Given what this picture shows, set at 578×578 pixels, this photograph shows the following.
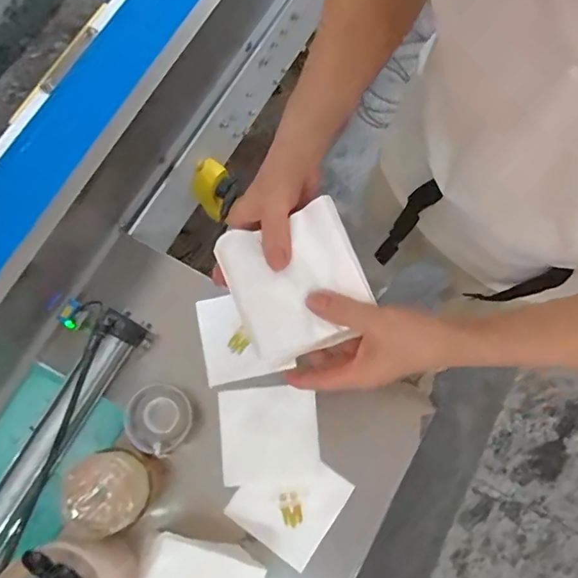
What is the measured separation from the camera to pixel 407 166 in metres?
0.571

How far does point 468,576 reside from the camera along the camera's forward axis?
4.018ft

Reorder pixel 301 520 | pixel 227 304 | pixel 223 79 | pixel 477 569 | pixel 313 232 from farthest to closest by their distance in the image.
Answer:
pixel 477 569, pixel 223 79, pixel 227 304, pixel 301 520, pixel 313 232

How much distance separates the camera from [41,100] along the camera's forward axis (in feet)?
2.486

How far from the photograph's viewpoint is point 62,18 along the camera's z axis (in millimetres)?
1744

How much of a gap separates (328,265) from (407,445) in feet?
0.992

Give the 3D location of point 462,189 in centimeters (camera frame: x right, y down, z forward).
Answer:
(15.6, -8.9, 43.9)

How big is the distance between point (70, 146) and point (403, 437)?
68.2cm

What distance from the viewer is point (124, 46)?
0.840 m

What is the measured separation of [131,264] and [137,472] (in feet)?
0.970

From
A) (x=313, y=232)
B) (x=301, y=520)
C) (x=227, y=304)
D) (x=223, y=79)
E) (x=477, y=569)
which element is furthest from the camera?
(x=477, y=569)

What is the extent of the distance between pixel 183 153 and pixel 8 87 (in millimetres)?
1301

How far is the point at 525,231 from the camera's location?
0.414 m

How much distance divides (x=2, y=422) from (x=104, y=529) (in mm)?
228

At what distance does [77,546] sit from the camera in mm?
490

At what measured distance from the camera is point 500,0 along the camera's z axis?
29.9 cm

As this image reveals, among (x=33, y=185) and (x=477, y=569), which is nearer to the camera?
(x=33, y=185)

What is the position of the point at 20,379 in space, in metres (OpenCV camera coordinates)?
(-0.350, 0.119, 0.640)

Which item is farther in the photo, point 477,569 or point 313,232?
point 477,569

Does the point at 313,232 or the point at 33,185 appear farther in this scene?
the point at 33,185

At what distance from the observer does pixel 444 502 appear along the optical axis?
4.205 ft

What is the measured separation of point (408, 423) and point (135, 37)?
763mm

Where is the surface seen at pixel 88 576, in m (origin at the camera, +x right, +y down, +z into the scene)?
(-0.201, 0.287, 0.485)
